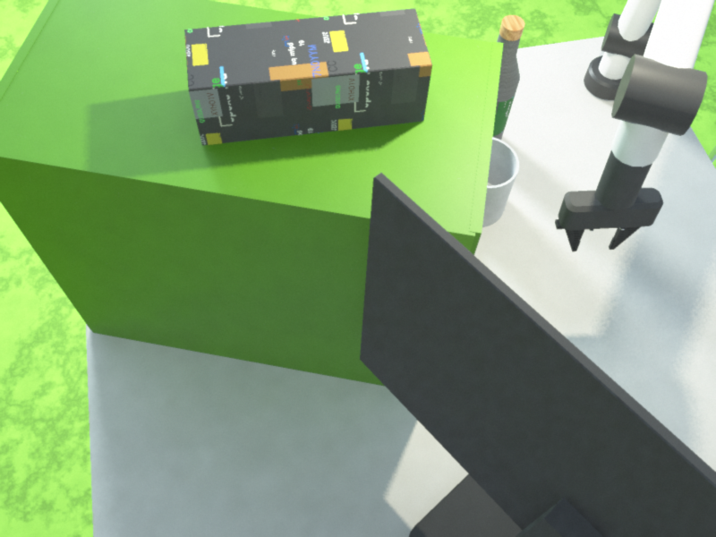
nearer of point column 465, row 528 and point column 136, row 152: point column 136, row 152
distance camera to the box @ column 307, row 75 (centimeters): 58.0
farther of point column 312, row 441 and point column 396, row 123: point column 312, row 441
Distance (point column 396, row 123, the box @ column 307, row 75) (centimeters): 10.3
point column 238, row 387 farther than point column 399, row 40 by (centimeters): 31.1
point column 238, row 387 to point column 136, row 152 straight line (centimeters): 38.8
